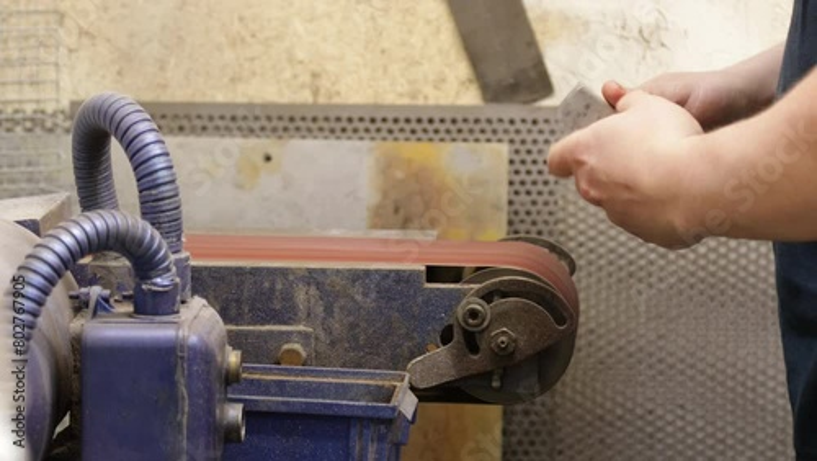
So is the sanding belt located at 384,254 further from the camera than 8 feet, would you say? Reply YES or NO. -> NO
Given the point at 144,67 and the metal bracket located at 500,334, return the one closer to the camera. -> metal bracket located at 500,334
How far does the metal bracket located at 500,334 sit from the sanding belt located at 384,254, in feet? -> 0.5
The point at 343,136 — depth, in feet? -> 6.5
